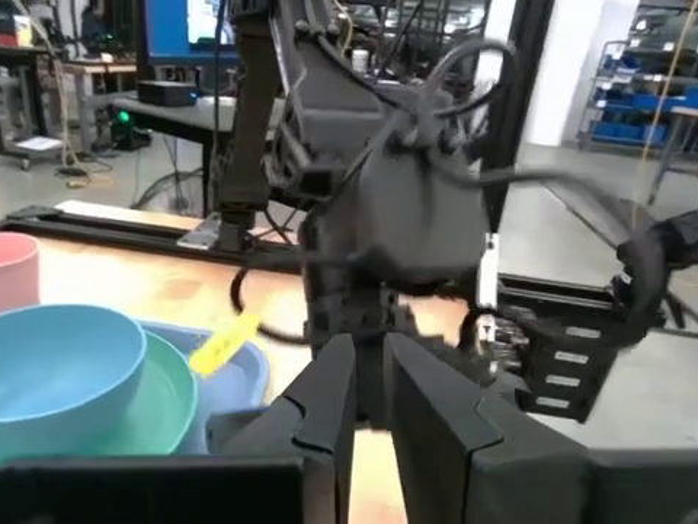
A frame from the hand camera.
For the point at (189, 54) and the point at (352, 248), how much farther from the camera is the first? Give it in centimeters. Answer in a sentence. It's 99.7 centimetres deeper.
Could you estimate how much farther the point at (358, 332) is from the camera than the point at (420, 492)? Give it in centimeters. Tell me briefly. Around 15.9 centimetres deeper.
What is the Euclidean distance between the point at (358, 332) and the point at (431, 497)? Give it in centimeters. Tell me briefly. About 16.4 centimetres.
